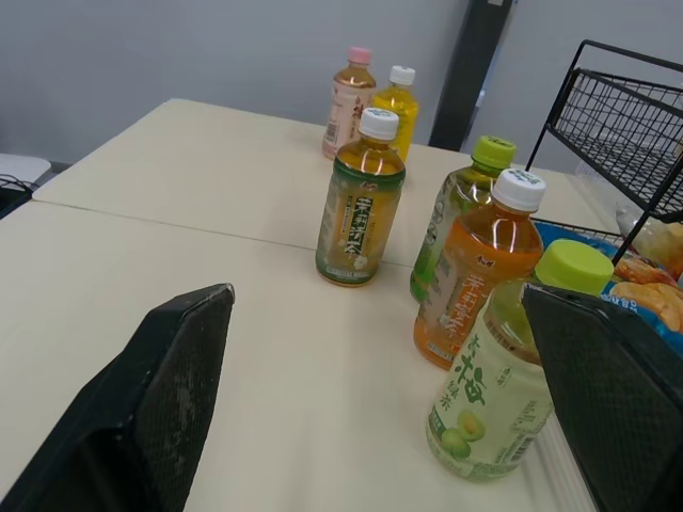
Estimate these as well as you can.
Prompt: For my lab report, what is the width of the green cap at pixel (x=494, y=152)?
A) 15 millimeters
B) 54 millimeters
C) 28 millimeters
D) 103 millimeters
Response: C

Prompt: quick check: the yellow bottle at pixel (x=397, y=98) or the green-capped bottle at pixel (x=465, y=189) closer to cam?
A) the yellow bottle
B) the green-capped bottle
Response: B

